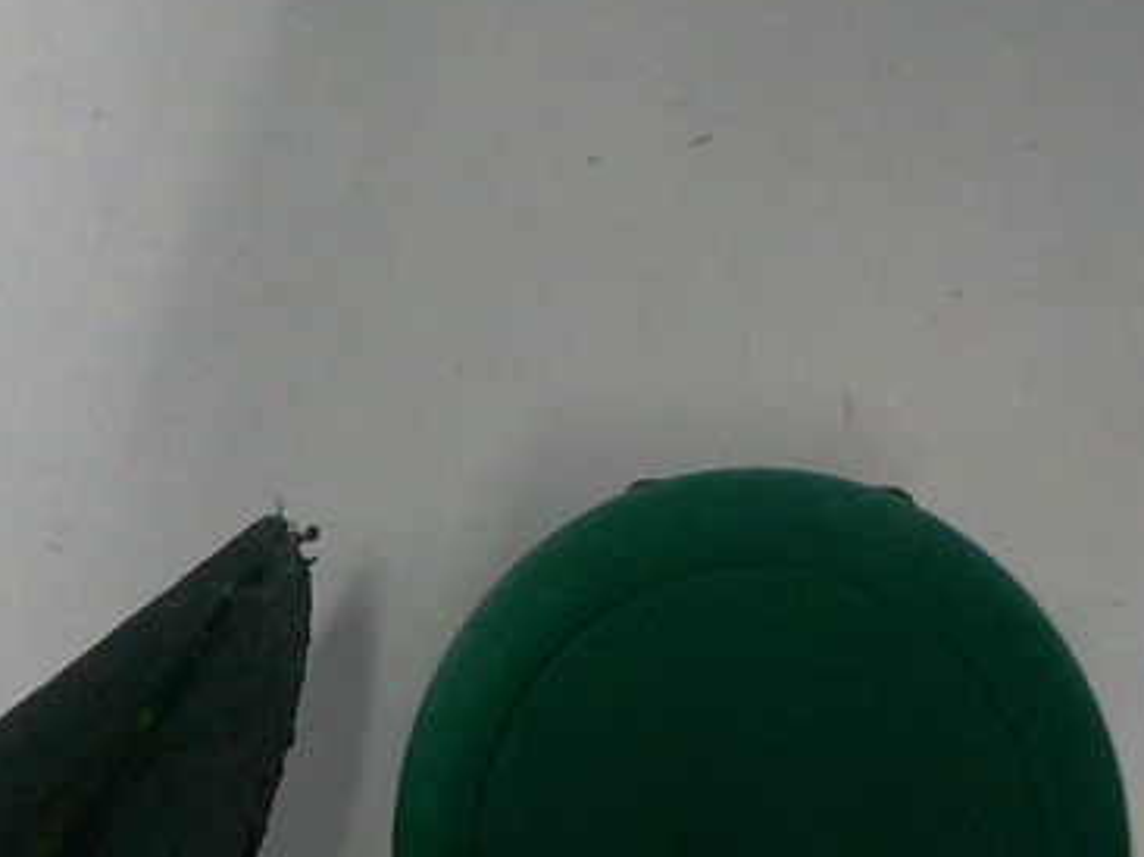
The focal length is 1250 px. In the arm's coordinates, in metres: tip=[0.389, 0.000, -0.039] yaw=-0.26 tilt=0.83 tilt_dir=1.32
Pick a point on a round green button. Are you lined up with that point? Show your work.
Round green button: pixel (761, 742)
Spot straight below the gripper: (818, 564)
Offset right in the image ≈ -0.005 m
Offset up in the image ≈ -0.013 m
Image right, in the arm's axes = (cos(yaw), sin(yaw)) = (cos(-0.26), sin(-0.26)) = (0.966, -0.257)
Image up, in the arm's axes = (-sin(yaw), cos(yaw)) = (0.257, 0.966)
Move = offset right × image right + offset up × image up = -0.005 × (0.966, -0.257) + (-0.013) × (0.257, 0.966) = (-0.008, -0.011) m
Target = tip + move = (0.389, 0.000) + (-0.008, -0.011) = (0.381, -0.011) m
Length of the move = √((-0.008)² + (-0.011)²) = 0.014 m
Lined up (within 0.02 m)? 0.014 < 0.02, so yes
